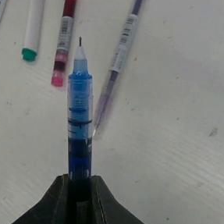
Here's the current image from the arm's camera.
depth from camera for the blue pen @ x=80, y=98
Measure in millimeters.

113mm

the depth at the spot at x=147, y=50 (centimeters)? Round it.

25cm

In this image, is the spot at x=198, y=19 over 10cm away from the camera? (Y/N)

Y

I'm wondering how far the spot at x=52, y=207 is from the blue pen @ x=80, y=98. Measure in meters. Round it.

0.04m

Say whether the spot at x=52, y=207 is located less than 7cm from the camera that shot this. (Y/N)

N

